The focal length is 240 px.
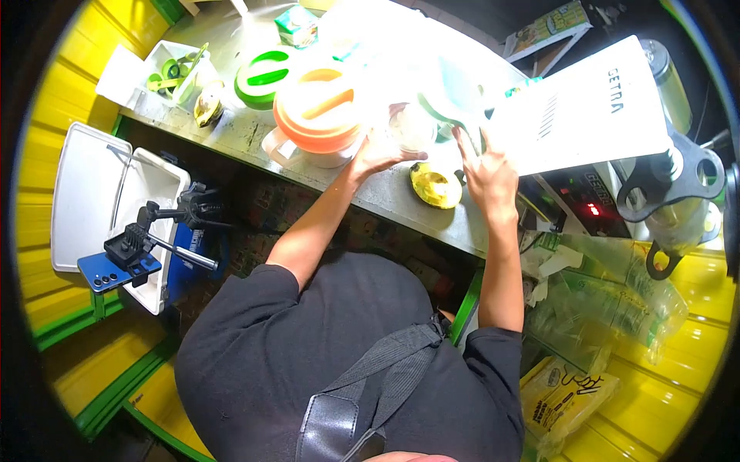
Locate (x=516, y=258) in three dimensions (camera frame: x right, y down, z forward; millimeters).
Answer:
(201, 52, 308)

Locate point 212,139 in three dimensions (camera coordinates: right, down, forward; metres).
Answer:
(-0.398, -0.199, 0.436)

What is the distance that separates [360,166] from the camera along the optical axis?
39.2cm

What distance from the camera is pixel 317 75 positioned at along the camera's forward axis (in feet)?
0.89

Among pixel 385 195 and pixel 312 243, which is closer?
pixel 312 243

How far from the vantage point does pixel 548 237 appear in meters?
0.50

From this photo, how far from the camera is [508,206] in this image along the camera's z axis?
11.56 inches

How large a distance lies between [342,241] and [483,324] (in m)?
1.14

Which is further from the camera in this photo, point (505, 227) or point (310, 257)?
point (310, 257)

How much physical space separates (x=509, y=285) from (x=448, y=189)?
255mm

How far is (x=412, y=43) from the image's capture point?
18.11 inches

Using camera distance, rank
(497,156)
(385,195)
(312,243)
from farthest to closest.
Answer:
(385,195)
(312,243)
(497,156)

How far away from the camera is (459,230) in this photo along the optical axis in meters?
0.55

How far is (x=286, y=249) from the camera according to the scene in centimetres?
38.3

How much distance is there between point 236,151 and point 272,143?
243 mm

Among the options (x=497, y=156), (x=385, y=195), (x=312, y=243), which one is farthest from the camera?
(x=385, y=195)

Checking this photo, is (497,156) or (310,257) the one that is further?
(310,257)

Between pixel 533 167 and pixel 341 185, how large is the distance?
1.025 feet

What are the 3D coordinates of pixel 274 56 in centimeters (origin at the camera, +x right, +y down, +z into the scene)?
(-19.3, -30.5, 32.2)

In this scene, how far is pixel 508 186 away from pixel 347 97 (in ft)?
0.82

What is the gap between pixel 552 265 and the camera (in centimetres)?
43.3

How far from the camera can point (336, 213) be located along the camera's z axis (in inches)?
15.90

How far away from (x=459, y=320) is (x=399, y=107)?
566 mm
